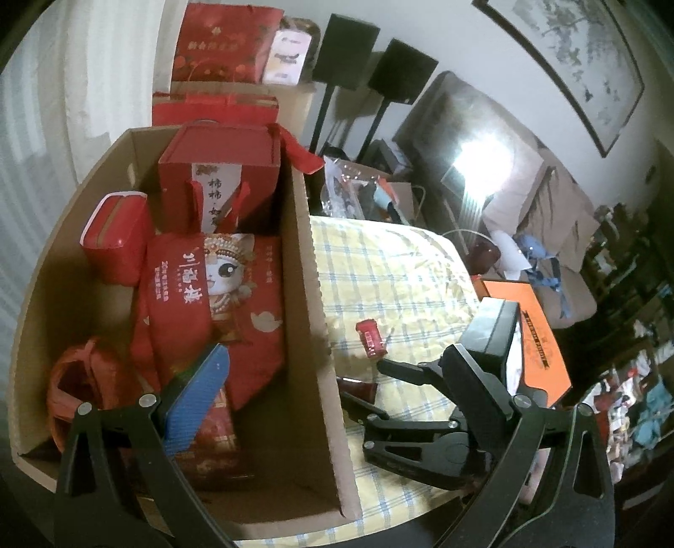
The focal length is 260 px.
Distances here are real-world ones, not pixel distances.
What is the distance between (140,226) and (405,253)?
1.236ft

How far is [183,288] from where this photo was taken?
0.212m

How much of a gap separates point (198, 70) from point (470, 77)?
1.081 metres

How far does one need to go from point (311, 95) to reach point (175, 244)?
552mm

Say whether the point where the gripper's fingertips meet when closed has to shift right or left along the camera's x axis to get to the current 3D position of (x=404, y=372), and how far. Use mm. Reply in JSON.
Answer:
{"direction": "right", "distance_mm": 68}

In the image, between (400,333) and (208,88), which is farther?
(208,88)

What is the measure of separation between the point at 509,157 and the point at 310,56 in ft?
2.875

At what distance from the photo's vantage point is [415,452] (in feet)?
0.451

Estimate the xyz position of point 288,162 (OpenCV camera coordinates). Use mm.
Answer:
(-50, -117, 258)

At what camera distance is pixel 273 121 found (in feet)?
1.664

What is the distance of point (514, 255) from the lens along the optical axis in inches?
31.81

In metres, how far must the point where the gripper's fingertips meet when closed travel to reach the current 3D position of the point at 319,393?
0.037

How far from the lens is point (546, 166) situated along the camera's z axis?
3.158ft

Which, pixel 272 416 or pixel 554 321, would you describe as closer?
pixel 272 416

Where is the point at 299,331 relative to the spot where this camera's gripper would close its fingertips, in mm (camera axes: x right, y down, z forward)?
(-25, 8, 53)

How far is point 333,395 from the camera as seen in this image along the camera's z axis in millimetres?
138

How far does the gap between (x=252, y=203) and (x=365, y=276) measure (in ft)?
0.591

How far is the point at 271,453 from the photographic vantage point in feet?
0.609

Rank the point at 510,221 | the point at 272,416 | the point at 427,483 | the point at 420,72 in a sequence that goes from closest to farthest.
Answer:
the point at 427,483 < the point at 272,416 < the point at 420,72 < the point at 510,221

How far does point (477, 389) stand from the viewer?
0.257 feet

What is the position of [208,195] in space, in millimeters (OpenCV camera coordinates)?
(-129, -78, 236)

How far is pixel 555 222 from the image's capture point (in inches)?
44.14

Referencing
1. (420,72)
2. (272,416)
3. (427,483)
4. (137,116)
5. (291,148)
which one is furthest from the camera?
(420,72)

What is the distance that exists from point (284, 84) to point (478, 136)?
723 mm

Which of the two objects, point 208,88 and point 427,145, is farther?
point 427,145

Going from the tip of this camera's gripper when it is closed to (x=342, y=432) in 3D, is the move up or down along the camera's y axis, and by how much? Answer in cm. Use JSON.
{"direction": "down", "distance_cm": 5.5}

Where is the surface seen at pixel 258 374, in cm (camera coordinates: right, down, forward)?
(-6.5, 8.6, 20.2)
